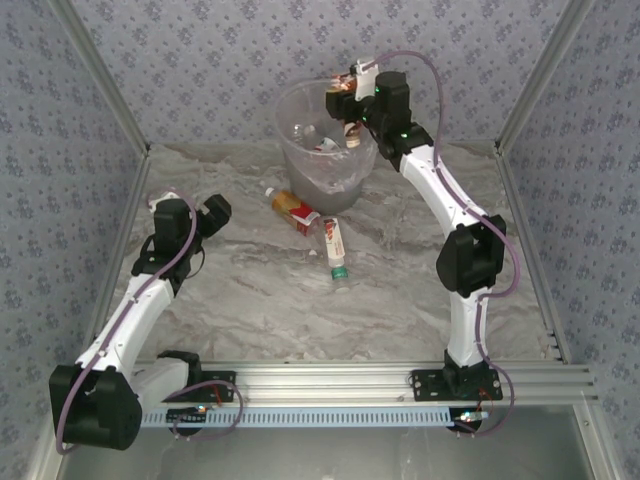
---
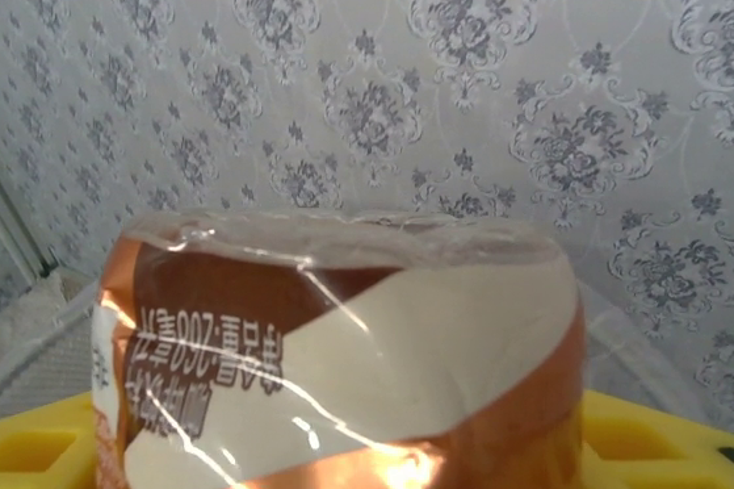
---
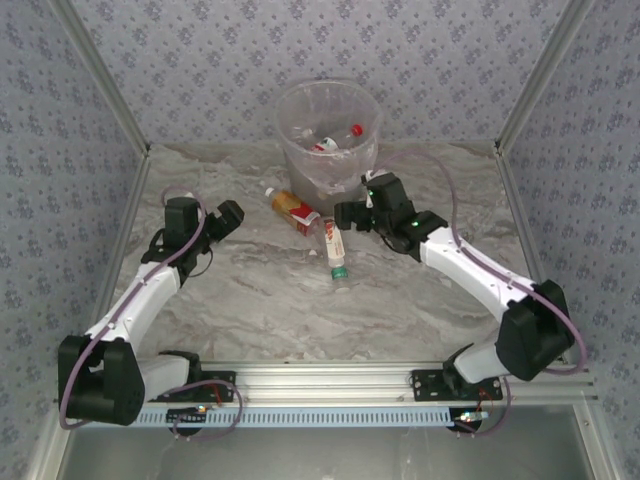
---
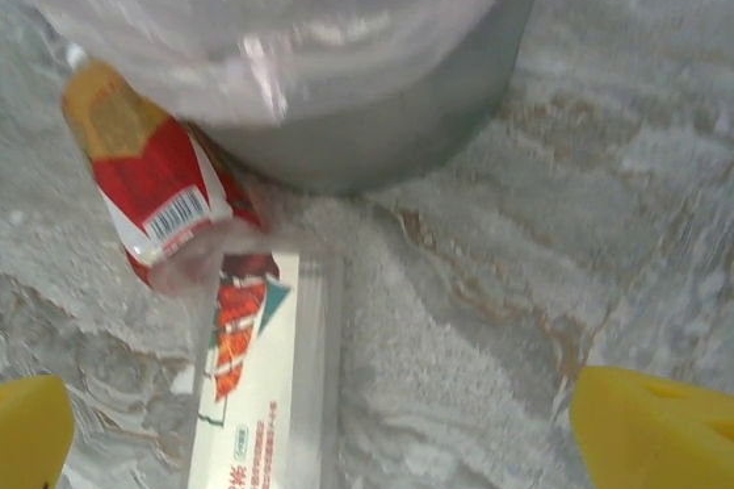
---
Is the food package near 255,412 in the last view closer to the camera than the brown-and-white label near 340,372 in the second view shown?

No.

